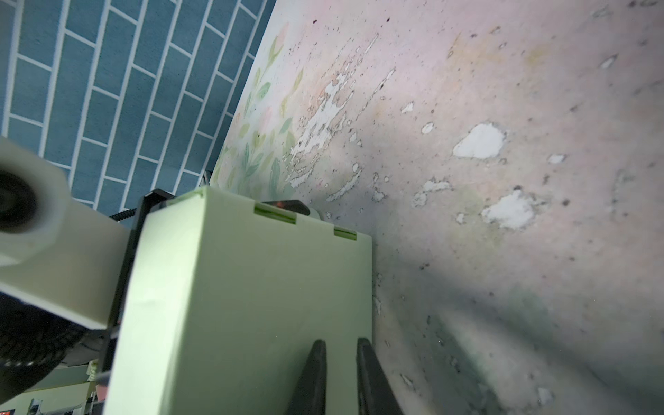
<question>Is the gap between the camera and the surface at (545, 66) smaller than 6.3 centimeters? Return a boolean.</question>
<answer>false</answer>
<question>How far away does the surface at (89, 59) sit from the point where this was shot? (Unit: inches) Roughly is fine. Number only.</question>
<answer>16</answer>
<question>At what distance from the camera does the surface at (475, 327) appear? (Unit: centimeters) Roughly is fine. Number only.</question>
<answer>10</answer>
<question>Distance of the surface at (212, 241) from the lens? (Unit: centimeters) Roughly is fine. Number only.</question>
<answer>8</answer>
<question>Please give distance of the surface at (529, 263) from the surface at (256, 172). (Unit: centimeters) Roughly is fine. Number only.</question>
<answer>31</answer>
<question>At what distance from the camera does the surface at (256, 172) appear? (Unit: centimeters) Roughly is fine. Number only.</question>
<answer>33</answer>
